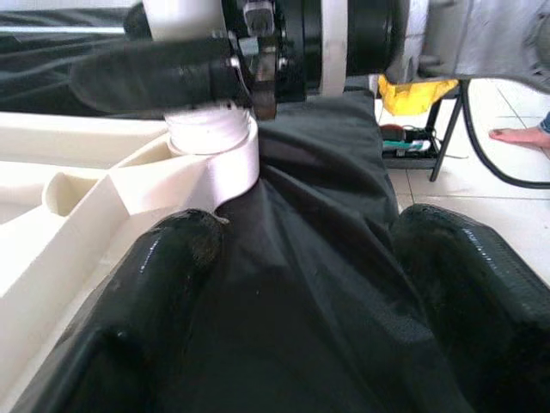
In terms of distance from the camera, by what margin does the point at (x=281, y=199) exceed the point at (x=463, y=367)? Answer in a sentence.
The depth of the point at (x=281, y=199) exceeds that of the point at (x=463, y=367) by 6.0 inches.
How far away does the point at (x=148, y=77) sit from the point where this was shot? Answer in a sentence.
By my estimate, the point at (x=148, y=77) is 4.6 inches from the camera.
How far is the point at (x=488, y=274) from where the picture was taken? Answer in a sentence.
The camera sees the point at (x=488, y=274) at a depth of 2.5 inches.
